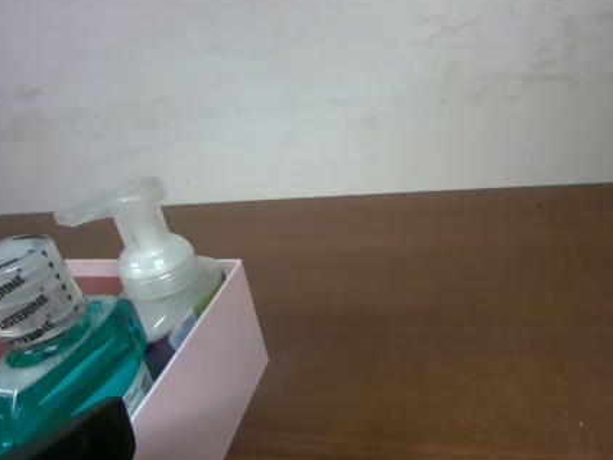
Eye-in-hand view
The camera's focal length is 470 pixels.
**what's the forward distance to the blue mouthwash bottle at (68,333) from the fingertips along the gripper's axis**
8 cm

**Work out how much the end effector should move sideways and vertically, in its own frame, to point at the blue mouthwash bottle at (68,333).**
left: 11 cm; down: 4 cm

